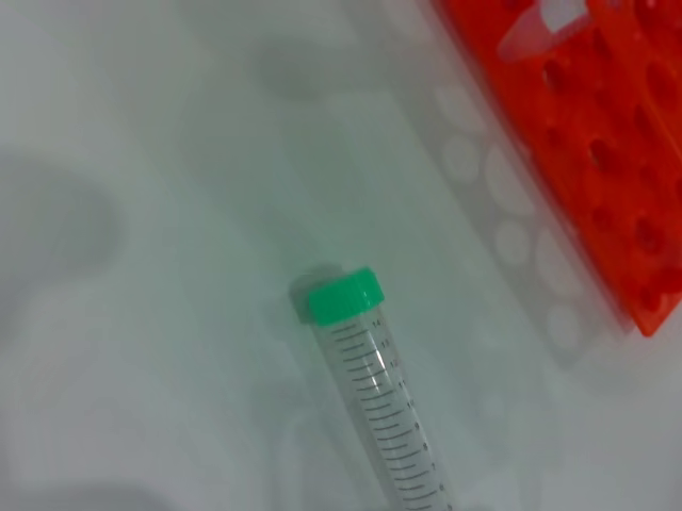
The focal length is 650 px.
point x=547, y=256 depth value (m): 0.23
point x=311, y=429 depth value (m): 0.18
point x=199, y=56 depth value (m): 0.18
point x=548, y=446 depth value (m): 0.22
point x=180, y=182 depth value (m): 0.17
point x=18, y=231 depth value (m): 0.15
